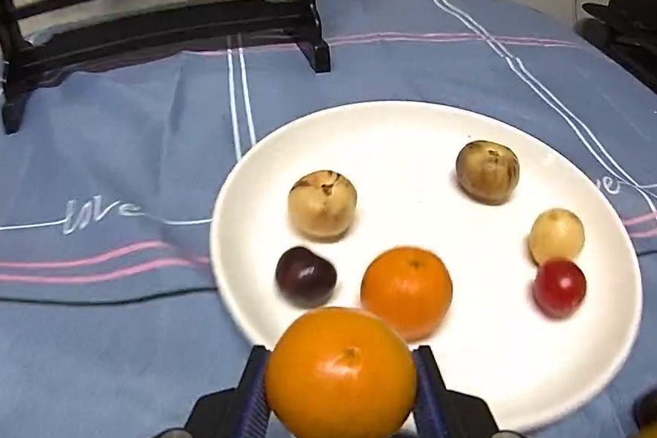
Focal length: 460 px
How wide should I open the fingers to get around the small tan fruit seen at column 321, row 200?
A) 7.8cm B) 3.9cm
B
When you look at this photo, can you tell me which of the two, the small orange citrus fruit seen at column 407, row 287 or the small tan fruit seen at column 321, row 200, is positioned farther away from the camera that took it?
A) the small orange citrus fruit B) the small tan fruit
B
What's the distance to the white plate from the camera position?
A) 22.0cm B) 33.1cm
A
